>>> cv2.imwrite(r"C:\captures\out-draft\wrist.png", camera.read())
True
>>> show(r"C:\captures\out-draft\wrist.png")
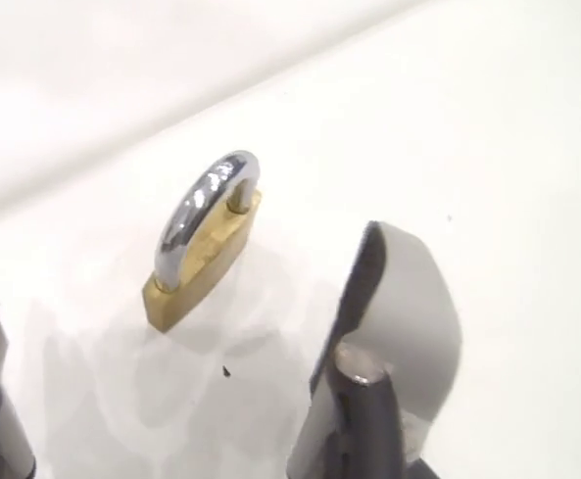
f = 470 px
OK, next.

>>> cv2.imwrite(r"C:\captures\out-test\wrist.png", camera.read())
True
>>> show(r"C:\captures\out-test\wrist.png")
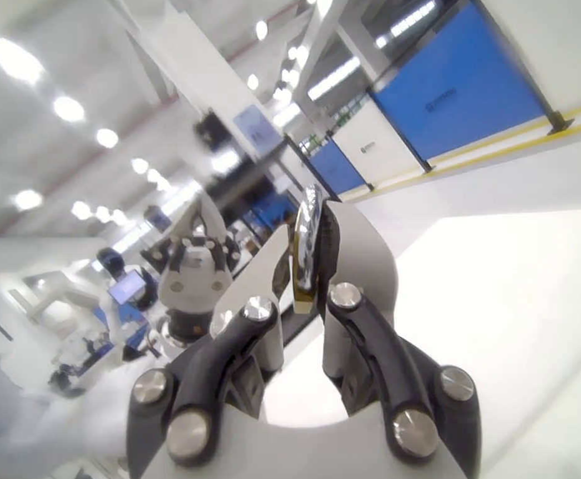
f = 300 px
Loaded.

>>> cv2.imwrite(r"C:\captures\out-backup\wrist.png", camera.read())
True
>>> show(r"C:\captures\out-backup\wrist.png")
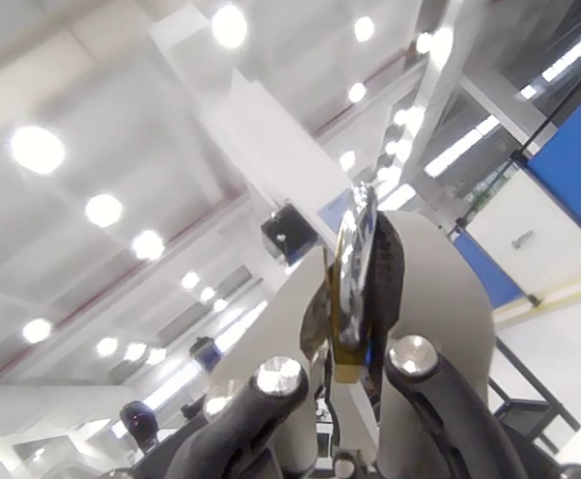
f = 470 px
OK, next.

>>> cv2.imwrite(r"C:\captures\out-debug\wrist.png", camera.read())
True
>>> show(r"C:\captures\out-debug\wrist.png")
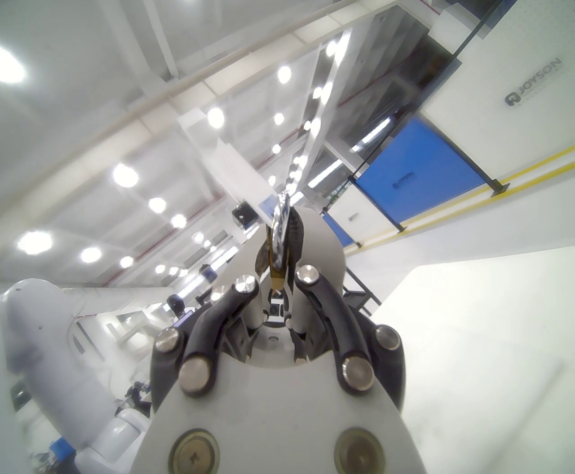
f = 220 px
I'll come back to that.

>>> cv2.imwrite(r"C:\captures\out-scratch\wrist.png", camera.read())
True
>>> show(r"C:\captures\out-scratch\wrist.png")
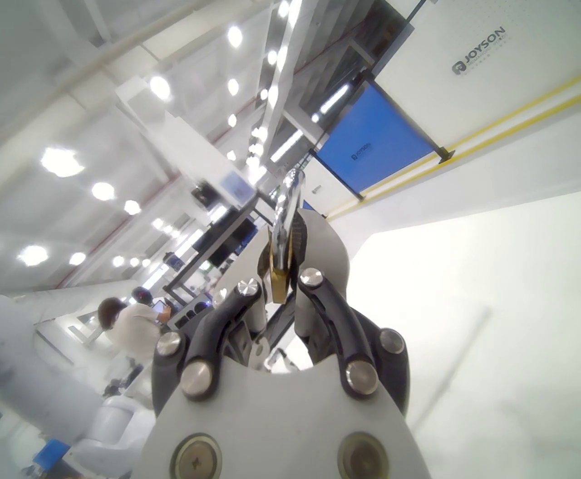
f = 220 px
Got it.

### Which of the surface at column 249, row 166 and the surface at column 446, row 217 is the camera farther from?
the surface at column 249, row 166

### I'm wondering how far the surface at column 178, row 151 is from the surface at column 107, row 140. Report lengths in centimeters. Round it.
89 cm

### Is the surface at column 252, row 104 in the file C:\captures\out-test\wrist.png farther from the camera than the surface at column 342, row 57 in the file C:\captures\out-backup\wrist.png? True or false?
false

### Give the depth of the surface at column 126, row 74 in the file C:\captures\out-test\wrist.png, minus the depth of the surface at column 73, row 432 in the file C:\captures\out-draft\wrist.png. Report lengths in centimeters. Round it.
296 cm

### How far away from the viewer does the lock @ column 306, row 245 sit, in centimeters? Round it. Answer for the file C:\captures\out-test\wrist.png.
11 cm

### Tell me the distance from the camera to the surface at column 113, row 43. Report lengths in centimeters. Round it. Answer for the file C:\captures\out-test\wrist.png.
266 cm

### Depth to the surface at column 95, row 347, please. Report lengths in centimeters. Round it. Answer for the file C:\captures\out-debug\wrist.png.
332 cm

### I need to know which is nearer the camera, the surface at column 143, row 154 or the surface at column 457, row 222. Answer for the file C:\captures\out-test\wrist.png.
the surface at column 457, row 222

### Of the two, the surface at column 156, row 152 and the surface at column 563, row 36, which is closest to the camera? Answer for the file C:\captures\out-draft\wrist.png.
the surface at column 156, row 152

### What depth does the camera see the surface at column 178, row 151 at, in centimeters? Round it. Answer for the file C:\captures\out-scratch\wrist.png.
247 cm

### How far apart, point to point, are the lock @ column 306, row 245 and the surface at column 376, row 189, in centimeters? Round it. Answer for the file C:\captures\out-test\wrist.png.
453 cm

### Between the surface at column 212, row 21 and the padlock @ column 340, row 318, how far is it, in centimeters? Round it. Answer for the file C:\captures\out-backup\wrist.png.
283 cm

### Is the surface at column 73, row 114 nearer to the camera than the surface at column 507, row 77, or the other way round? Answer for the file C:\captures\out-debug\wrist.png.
the surface at column 507, row 77

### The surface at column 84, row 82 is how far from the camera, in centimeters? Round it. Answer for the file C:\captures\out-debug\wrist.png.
171 cm

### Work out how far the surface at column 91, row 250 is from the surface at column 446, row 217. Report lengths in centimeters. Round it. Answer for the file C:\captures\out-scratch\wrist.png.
504 cm

